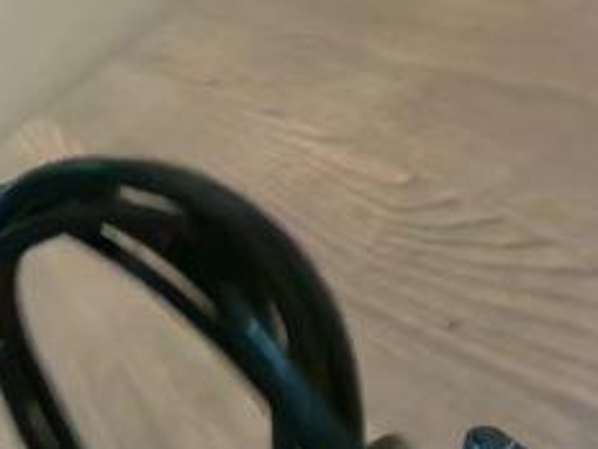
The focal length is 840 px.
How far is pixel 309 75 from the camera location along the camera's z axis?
2.072 ft

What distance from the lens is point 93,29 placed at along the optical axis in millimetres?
846

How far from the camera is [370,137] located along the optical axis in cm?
53.2

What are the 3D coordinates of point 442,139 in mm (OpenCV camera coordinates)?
(82, -50, 497)

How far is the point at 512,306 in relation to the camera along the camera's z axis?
38.6 cm

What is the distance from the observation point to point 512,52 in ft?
1.75

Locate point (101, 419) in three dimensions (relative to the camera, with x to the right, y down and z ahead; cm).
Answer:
(-10.7, 10.4, 44.7)

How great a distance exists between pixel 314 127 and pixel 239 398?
22.0 cm

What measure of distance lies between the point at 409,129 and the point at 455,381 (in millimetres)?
196

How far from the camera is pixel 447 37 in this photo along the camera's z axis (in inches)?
22.92

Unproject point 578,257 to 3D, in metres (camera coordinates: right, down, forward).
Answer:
(0.122, 0.014, 0.390)

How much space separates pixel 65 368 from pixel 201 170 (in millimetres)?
175

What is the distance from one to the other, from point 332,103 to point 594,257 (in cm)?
24.4

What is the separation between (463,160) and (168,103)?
315 millimetres

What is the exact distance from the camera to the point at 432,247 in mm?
436

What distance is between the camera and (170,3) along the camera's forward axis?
880 mm

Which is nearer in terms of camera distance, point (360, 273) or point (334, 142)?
point (360, 273)

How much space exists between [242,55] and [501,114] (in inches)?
11.21

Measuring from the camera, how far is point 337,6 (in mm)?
698
